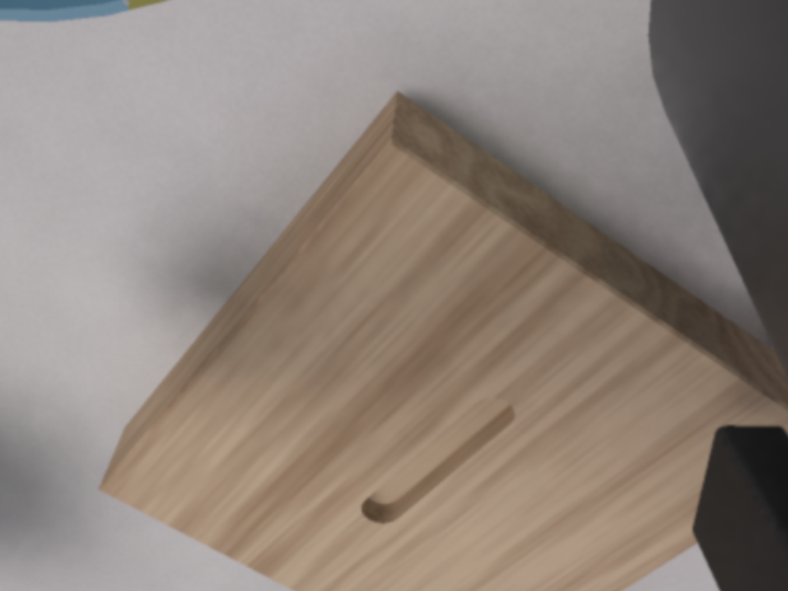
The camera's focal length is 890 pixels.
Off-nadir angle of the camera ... 37 deg
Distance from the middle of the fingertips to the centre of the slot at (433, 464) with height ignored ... 28 millimeters
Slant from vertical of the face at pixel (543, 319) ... 90 deg
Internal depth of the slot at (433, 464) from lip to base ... 4 millimeters
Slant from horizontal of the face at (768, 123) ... 90 deg
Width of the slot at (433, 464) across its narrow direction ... 7 millimeters
